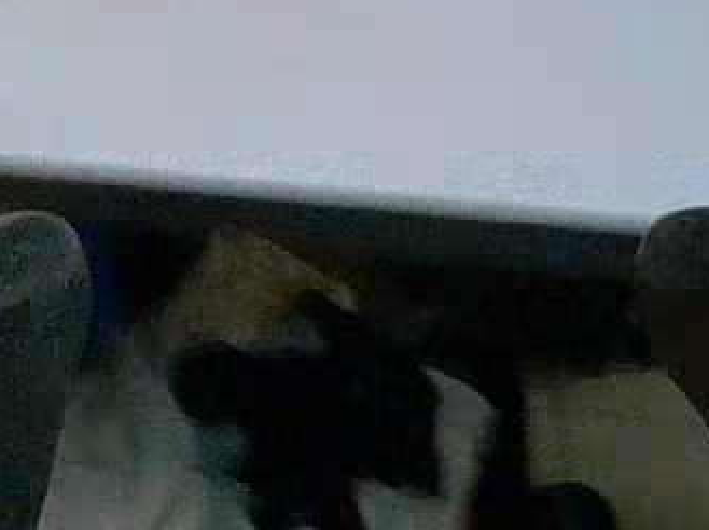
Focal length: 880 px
**Question:** With the surface at x=376, y=169 as zero, what's the depth of the surface at x=382, y=451? No need to be exact. Use a full sentence.
**Answer:** Relative to the camera, the surface at x=382, y=451 is deeper than the surface at x=376, y=169 by 44 cm.

**Question:** the camera and the surface at x=46, y=393 less than 20 cm apart? Reply YES or NO.
**Answer:** YES

**Question:** Which sits closer to the camera, the surface at x=343, y=304 or the surface at x=287, y=179, in this frame? Use a full sentence.
**Answer:** Of the surface at x=343, y=304 and the surface at x=287, y=179, the camera is closer to the surface at x=287, y=179.

**Question:** How far into the scene is the surface at x=46, y=136, counting from the camera? No need to be exact. Use a full sentence.
**Answer:** The camera is separated from the surface at x=46, y=136 by 21 cm.

**Question:** What depth would a depth sensor at the camera report for the surface at x=425, y=33? No need to be exact. Use a full sentence.
**Answer:** The distance between the lens and the surface at x=425, y=33 is 26 cm.

**Question:** How long would a straight line from the surface at x=46, y=393 to the surface at x=46, y=136 be? No need to be exact. Use a full sentence.
**Answer:** The distance separating the surface at x=46, y=393 and the surface at x=46, y=136 is roughly 15 cm.

